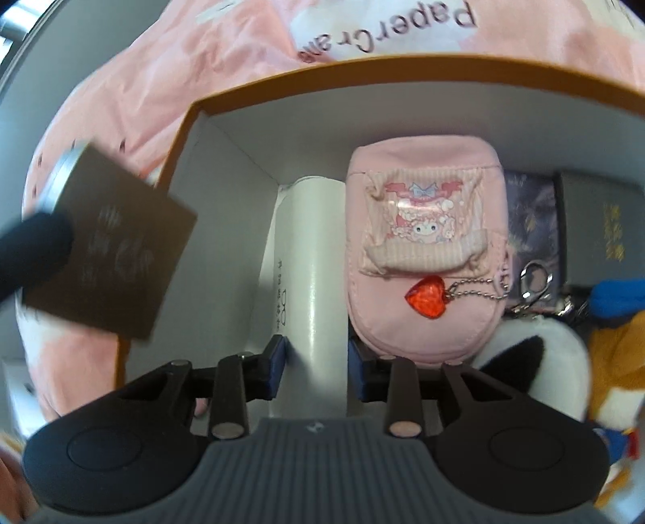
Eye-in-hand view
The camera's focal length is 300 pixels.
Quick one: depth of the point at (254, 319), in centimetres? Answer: 22.8cm
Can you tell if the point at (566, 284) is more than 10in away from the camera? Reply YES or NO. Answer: NO
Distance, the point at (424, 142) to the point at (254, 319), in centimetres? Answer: 17.1cm
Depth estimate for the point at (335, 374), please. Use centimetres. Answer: 12.7cm
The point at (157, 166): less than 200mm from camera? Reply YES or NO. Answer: NO
